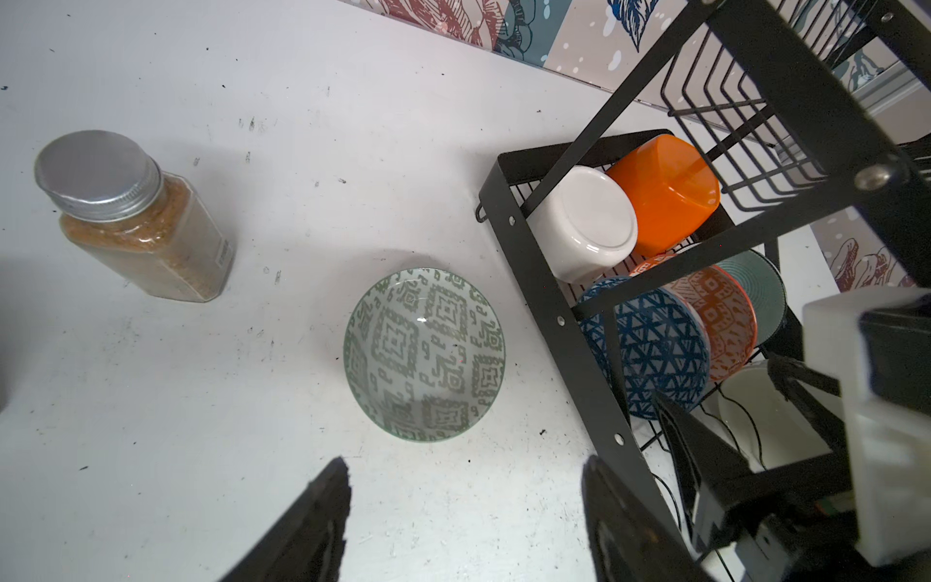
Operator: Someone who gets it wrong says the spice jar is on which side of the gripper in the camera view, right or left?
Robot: Right
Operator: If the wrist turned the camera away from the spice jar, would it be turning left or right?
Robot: Right
